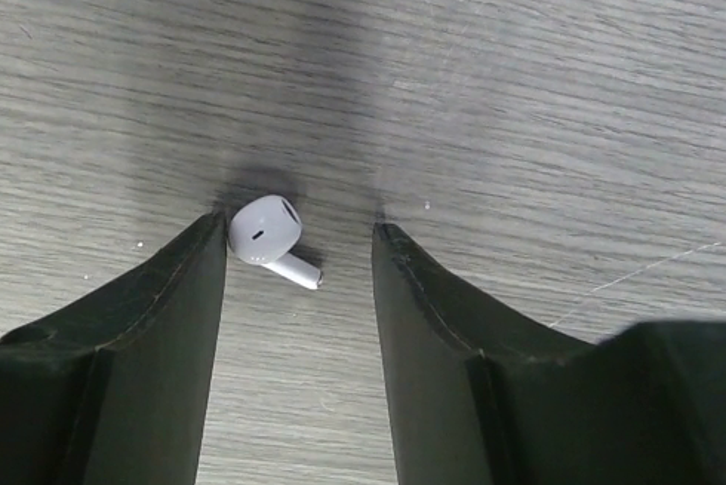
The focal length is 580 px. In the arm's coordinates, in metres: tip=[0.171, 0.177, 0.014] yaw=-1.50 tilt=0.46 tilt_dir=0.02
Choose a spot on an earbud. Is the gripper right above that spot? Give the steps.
Earbud: pixel (267, 224)
Where the gripper would land: (296, 238)
Error right in the image ≈ -0.008 m
Error up in the image ≈ 0.006 m
Image right, in the arm's axes = (cos(yaw), sin(yaw)) = (cos(-1.50), sin(-1.50)) = (0.071, -0.997)
Image up, in the arm's axes = (-sin(yaw), cos(yaw)) = (0.997, 0.071)
Move = error right * image right + error up * image up = -0.008 * (0.071, -0.997) + 0.006 * (0.997, 0.071) = (0.005, 0.008) m
Target = tip + move = (0.171, 0.177) + (0.005, 0.008) = (0.176, 0.185) m
Distance to move = sqrt(0.005^2 + 0.008^2) = 0.009 m
Lined up (within 0.02 m)? 0.009 < 0.02, so yes
